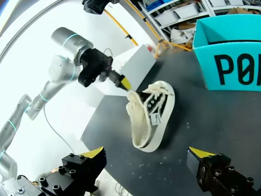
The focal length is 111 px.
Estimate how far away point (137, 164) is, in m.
0.322
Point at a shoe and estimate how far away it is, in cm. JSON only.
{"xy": [149, 115], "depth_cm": 30.3}
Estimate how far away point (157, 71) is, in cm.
56.4
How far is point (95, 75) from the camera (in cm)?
29.4
